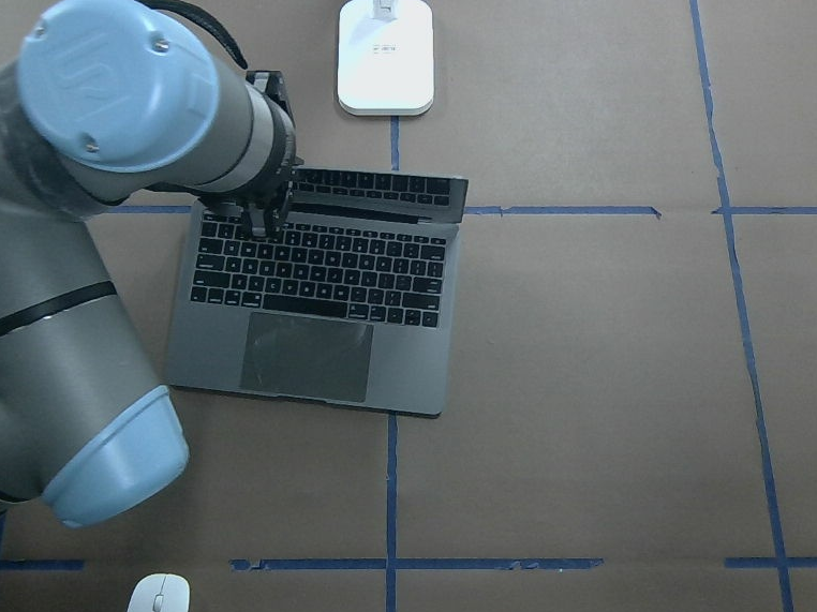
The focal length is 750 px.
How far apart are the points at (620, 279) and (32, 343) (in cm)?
66.0
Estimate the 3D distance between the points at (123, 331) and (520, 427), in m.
0.508
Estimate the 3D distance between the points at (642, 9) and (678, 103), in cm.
15.5
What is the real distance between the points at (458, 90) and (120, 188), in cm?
65.7
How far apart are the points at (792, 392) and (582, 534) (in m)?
0.285
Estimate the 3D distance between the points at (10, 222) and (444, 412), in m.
0.530
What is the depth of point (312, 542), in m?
0.762
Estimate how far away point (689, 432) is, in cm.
80.3
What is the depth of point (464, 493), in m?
0.782
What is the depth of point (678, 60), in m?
0.978
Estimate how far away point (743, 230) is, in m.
0.894
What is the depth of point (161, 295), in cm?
85.8
